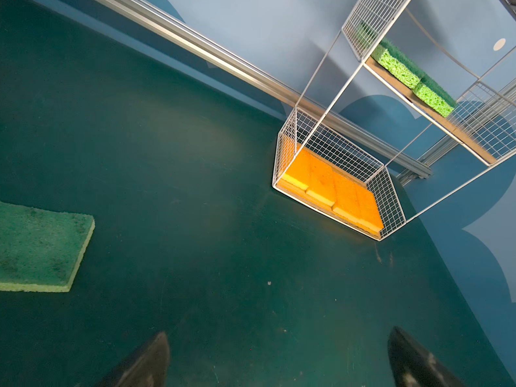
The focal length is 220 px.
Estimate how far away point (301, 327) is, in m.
0.294
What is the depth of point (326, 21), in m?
0.462
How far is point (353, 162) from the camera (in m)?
0.638
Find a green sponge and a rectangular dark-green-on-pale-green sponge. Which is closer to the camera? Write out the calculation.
Green sponge: at (429, 91), depth: about 29.4 cm
Rectangular dark-green-on-pale-green sponge: at (27, 243), depth: about 19.1 cm
Compare the depths: 19.1 < 29.4
Closer to the camera: rectangular dark-green-on-pale-green sponge
